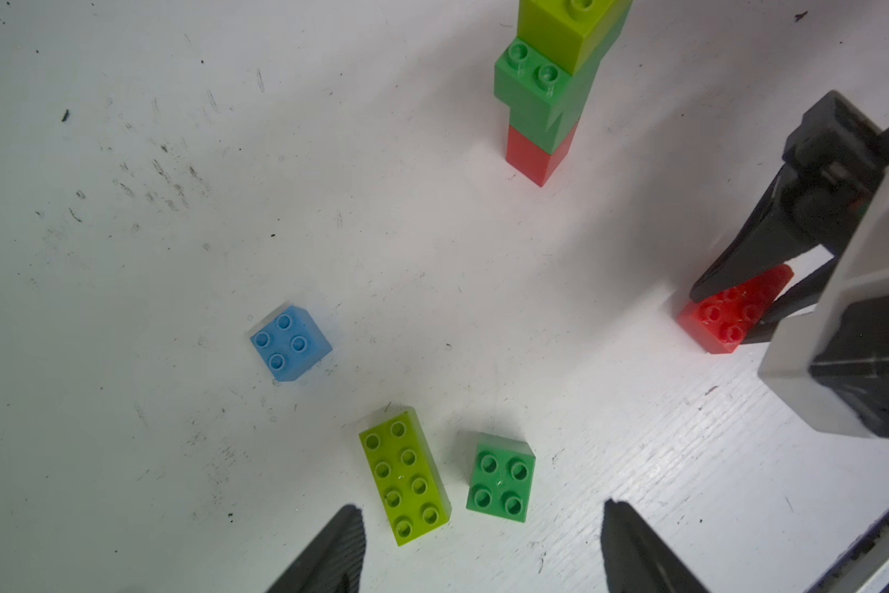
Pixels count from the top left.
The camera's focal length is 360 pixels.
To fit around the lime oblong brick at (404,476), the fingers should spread 1.4 inches.
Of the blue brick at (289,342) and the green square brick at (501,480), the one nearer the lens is the green square brick.
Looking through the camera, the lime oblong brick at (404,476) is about 8.2 inches away.
